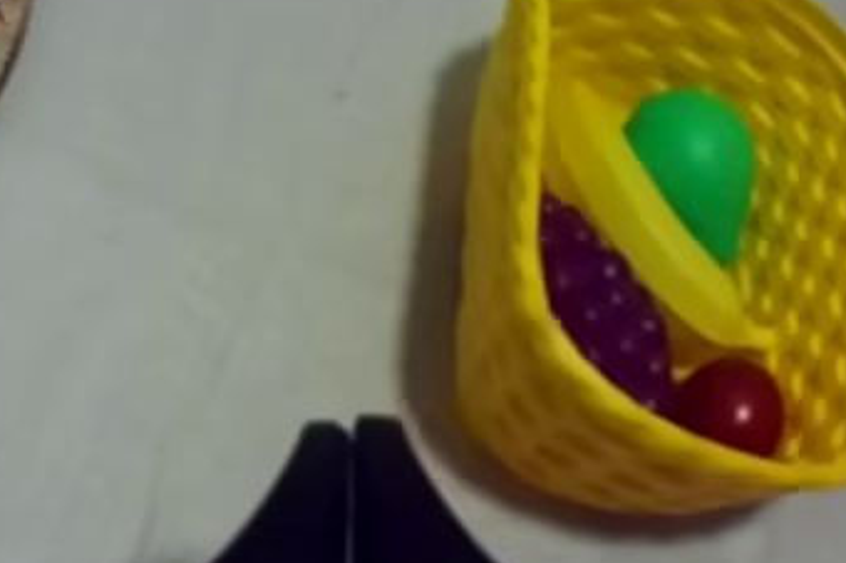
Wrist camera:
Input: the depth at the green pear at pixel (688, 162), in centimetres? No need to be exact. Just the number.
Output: 37
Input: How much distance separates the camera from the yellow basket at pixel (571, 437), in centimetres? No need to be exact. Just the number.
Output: 27
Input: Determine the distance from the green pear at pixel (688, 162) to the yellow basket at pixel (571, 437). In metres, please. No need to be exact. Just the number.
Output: 0.14
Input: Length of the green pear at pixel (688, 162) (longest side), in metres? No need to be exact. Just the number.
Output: 0.07
